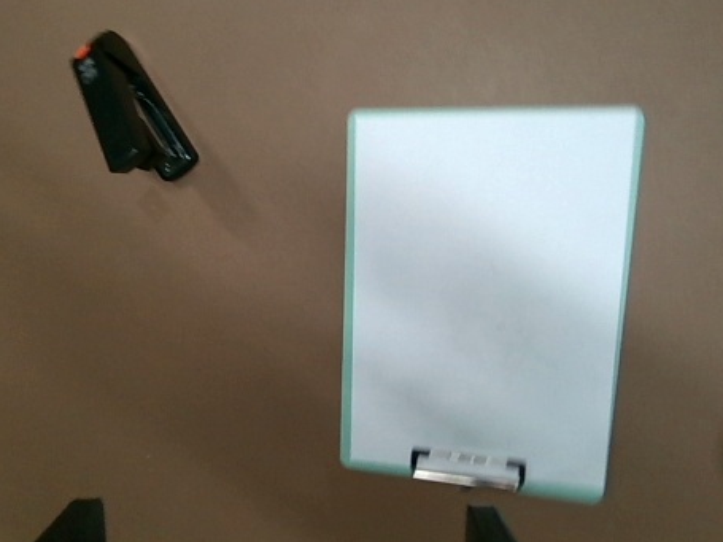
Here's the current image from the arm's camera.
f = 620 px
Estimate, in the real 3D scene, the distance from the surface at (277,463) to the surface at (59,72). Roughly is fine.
42 cm
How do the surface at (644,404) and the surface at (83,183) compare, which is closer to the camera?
The surface at (644,404)
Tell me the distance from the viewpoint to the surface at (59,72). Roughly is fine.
56 cm
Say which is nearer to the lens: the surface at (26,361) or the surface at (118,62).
The surface at (118,62)
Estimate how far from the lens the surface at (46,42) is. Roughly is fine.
56 cm
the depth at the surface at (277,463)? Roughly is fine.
56 cm
